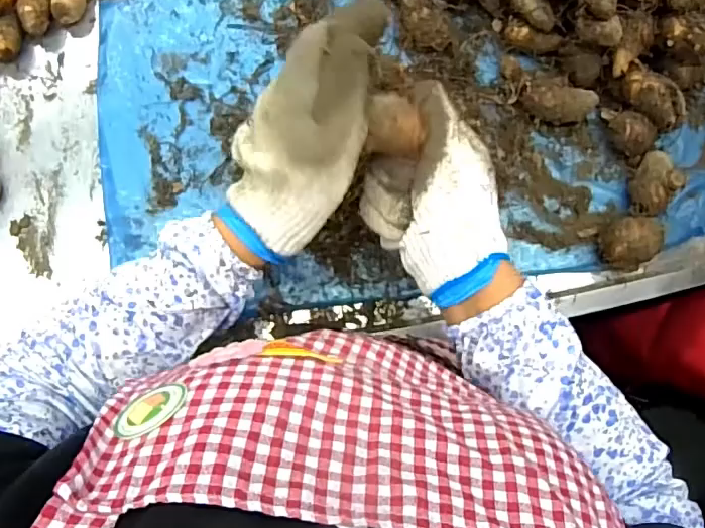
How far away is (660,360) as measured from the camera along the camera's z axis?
685 millimetres

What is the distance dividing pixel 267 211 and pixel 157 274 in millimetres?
78

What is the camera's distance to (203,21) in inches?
21.01

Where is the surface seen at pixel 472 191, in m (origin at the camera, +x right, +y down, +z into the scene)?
(0.071, -0.043, 0.361)

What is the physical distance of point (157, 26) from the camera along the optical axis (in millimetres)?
530

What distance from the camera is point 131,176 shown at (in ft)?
1.706

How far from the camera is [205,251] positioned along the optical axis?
36.0 cm

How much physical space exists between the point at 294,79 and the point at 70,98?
29.7 cm

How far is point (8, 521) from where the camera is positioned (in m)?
0.180

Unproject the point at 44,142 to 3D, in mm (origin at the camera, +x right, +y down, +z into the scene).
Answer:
(-285, -108, 517)

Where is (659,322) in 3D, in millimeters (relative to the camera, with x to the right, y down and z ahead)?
(373, 76, 692)

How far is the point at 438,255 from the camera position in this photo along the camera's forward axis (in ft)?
1.215

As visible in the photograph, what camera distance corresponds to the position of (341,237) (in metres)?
0.524

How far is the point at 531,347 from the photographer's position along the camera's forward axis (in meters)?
0.361
